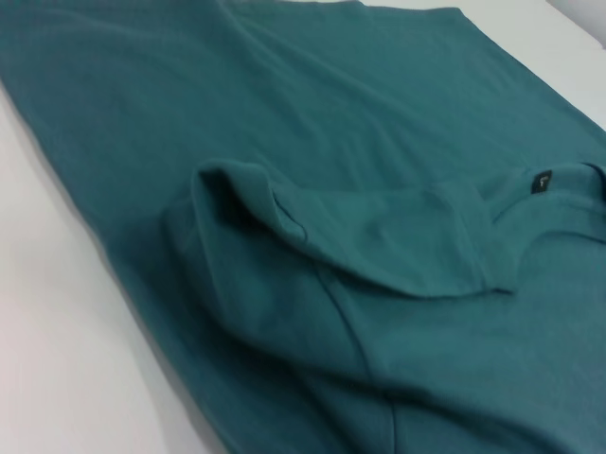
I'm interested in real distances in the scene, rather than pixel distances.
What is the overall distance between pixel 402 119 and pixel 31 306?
30.6 centimetres

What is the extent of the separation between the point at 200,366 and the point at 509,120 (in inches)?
15.48

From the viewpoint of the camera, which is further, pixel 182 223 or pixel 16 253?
pixel 182 223

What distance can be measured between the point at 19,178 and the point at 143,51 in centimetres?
14.8

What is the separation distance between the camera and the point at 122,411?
210 millimetres

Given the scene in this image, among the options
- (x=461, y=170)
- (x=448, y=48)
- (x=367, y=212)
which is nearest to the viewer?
(x=367, y=212)

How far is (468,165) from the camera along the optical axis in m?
0.427

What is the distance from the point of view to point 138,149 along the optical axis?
1.018ft

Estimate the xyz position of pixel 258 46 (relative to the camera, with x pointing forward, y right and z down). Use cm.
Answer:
(44.4, -3.0, -14.2)

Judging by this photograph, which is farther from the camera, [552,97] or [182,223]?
[552,97]

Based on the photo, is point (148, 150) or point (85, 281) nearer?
point (85, 281)

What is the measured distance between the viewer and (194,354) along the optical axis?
0.237 m

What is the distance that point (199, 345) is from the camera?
0.790 ft

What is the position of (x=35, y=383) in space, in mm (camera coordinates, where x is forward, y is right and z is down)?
(206, -92, 54)

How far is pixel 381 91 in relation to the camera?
0.462 metres

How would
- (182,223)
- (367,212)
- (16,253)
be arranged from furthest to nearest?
(367,212), (182,223), (16,253)

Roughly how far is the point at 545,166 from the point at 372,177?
0.161 metres

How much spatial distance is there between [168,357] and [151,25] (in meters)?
0.269

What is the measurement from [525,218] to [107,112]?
28.1 centimetres

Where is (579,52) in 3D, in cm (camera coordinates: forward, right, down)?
(76.5, 37.2, -23.5)

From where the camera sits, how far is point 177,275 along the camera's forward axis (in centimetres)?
26.0

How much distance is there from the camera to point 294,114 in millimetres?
391

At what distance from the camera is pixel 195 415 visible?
0.220m
